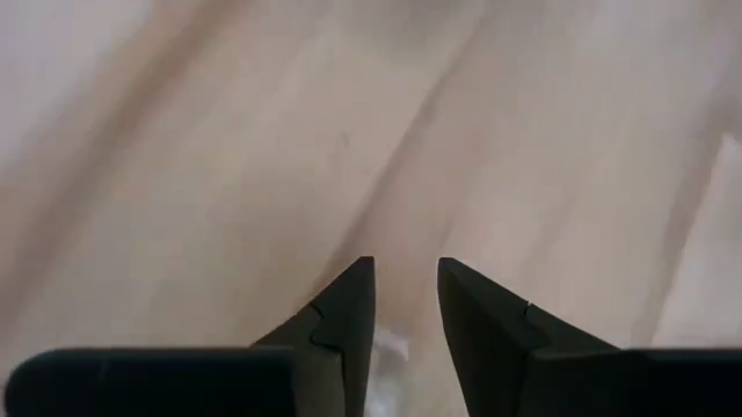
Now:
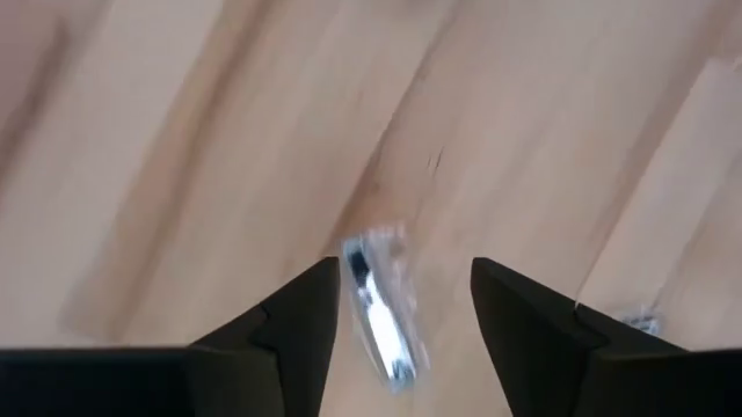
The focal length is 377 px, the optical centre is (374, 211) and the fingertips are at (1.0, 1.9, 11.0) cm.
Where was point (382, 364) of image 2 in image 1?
out of view
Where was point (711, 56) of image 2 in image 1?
[727, 132]
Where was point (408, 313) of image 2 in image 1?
out of view
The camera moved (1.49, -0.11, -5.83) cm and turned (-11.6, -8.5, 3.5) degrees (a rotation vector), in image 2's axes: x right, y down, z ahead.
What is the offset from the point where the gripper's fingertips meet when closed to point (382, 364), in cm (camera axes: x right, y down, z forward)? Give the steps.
Same point in image 1: out of view, so can't triangulate
Depth ≈ 19.8 cm
Right of the camera = (x - centre x) × depth / focal length = (382 - 374) × 19.8 / 377 = 0.4 cm
Down from the camera = (y - centre y) × depth / focal length = (364 - 211) × 19.8 / 377 = 8.0 cm
Offset = (right, down, depth) - fingertips = (0.4, 8.0, 19.8) - (1.0, 1.9, 11.0) = (-0.6, 6.1, 8.8) cm
Between the fingers? no
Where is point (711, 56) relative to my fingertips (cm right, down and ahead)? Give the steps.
Same point in image 1: (727, 132)
Lens distortion: small
Without the rotation = (727, 132) rotated by (11.6, 8.5, -3.5) degrees = (878, -6)
Parallax in x = 878 - 711 = 167 px
Pixels from centre = 878 - 374 = 504 px
Depth = (focal length × move right - pixels from centre × move ahead) / parallax = (377 × 1.49 - 504 × (-5.83)) / 167 = (561.73 - (-2938.32)) / 167 = 3500.05 / 167 = 21.0 cm
Right of the camera ≈ 19.1 cm
Down from the camera ≈ -8.8 cm
Offset = (right, down, depth) - fingertips = (19.1, -8.8, 21.0) - (1.0, 1.9, 11.0) = (18.1, -10.7, 10.0) cm
Between the fingers? no
